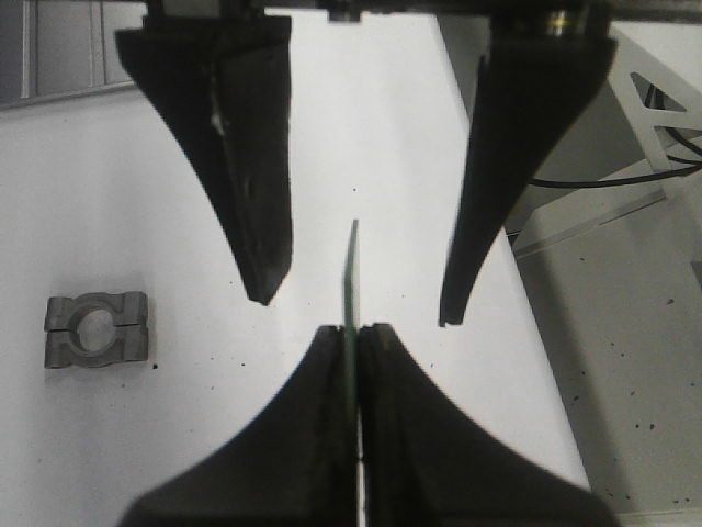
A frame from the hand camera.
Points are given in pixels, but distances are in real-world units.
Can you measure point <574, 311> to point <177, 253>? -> 53.9 centimeters
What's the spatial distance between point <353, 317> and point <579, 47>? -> 7.3 centimeters
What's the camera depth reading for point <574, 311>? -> 68.7 centimeters
